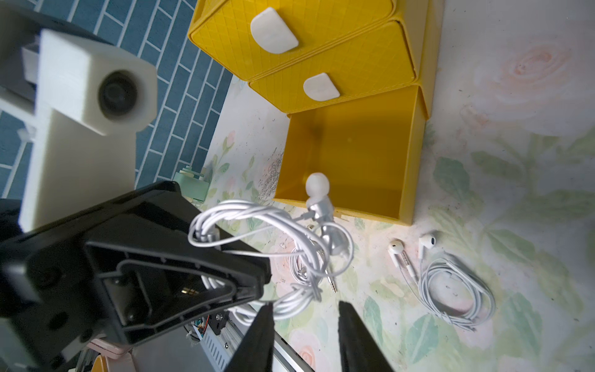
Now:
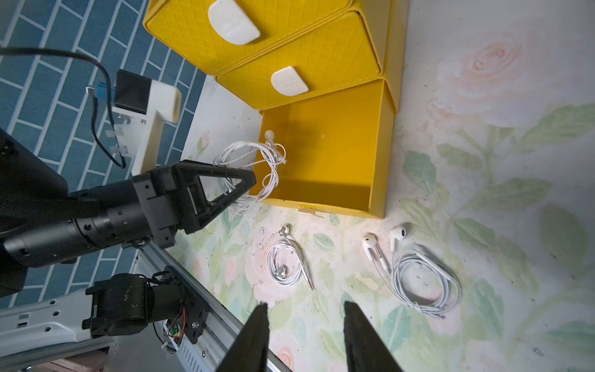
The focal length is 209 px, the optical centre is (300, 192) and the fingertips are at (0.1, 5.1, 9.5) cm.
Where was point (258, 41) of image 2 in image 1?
[295, 50]
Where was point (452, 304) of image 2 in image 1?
[484, 316]
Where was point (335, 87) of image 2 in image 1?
[366, 93]
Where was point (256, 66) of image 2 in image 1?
[289, 73]
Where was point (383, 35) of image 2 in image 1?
[420, 41]
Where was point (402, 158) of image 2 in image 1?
[433, 164]
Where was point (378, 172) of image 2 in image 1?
[408, 180]
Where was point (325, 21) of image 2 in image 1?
[364, 30]
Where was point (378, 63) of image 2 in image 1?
[414, 70]
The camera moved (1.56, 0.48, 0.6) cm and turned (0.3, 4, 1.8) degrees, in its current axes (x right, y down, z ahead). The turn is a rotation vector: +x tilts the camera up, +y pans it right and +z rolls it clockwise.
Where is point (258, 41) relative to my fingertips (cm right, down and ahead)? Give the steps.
Match in image 1: (295, 50)
Lens distortion: small
Corrected for the turn = (295, 50) rotated by (-0.3, -4, -1.8) degrees = (276, 51)
Shift in x = 276 - 258 = 18 px
Pixels from centre = 276 - 300 = -24 px
Depth = (focal length * move right - pixels from centre * move ahead) / shift = (209 * 1.56 - (-24) * 0.6) / 18 = (326.04 - (-14.4)) / 18 = 340.44 / 18 = 18.9 cm
Right of the camera: about -3.8 cm
Down from the camera: about -12.7 cm
Offset = (right, down, depth) - fingertips = (-3.8, -12.7, 18.9) - (0.1, 5.1, 9.5) = (-3.9, -17.8, 9.4) cm
Between the fingers? no
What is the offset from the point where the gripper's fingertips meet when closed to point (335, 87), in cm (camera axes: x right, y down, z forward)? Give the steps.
Match in image 1: (366, 93)
Lens distortion: small
Corrected for the turn = (366, 93) rotated by (-0.3, -4, -1.8) degrees = (347, 94)
Shift in x = 347 - 335 = 12 px
Pixels from centre = 347 - 300 = 47 px
Depth = (focal length * move right - pixels from centre * move ahead) / shift = (209 * 1.56 - 47 * 0.6) / 12 = (326.04 - 28.2) / 12 = 297.84 / 12 = 24.8 cm
Right of the camera: about 4.2 cm
Down from the camera: about -11.6 cm
Offset = (right, down, depth) - fingertips = (4.2, -11.6, 24.8) - (0.1, 5.1, 9.5) = (4.1, -16.7, 15.3) cm
Between the fingers? no
